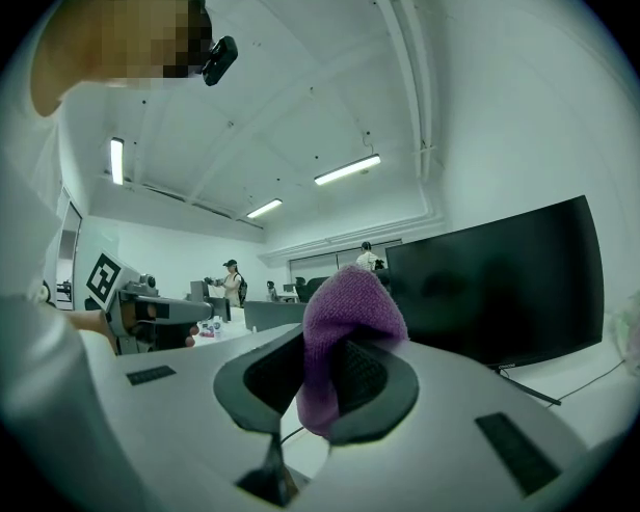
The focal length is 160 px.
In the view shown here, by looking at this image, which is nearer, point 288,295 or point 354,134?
point 354,134

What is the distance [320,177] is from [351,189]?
1696 mm

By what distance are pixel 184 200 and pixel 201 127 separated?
2699 mm

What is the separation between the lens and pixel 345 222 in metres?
4.148

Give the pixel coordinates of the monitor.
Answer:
(507, 283)

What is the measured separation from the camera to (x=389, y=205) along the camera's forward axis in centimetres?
356.7

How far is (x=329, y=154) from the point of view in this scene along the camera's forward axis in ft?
9.205

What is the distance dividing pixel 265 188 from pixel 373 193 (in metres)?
2.827

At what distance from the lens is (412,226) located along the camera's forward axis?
3.357 metres

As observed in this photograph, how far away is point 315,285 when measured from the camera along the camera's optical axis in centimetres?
176.6

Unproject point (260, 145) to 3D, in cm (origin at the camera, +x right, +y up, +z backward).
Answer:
(-110.1, 201.6, -238.7)

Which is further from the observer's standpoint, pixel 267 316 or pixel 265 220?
pixel 265 220

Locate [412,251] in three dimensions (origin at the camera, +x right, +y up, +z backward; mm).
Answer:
(259, 9, -400)

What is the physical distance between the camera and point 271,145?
2.431 metres

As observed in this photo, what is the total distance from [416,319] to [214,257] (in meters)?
5.033

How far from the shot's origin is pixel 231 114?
164.8 cm

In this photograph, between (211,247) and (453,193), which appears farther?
(211,247)

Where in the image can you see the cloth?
(345, 321)

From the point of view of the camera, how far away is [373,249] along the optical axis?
13.057 ft
